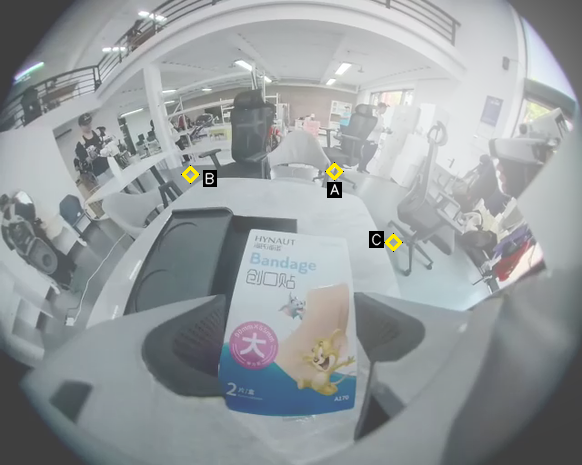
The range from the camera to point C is 1.25 meters.
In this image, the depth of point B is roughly 2.23 meters.
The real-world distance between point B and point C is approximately 3.42 meters.
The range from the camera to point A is 2.02 meters.
